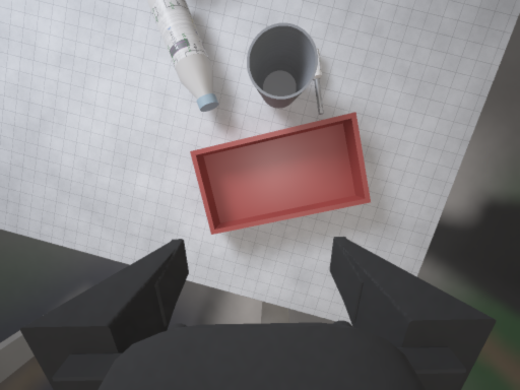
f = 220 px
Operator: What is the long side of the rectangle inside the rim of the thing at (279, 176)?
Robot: 22.7 cm
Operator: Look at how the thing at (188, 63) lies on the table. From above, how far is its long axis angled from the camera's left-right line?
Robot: 68°
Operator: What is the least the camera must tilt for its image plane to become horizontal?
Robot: 8°
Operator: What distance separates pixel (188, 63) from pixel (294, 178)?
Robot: 22.2 cm
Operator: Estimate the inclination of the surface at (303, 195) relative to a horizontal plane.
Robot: 0°
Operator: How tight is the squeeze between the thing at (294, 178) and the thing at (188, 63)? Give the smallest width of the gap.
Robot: 5.7 cm
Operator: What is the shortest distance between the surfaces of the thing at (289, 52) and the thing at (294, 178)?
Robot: 3.2 cm
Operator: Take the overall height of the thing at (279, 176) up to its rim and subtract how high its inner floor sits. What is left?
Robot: 3.7 cm
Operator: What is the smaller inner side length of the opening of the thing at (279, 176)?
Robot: 11.5 cm
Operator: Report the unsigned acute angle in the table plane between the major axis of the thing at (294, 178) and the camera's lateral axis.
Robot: 13°
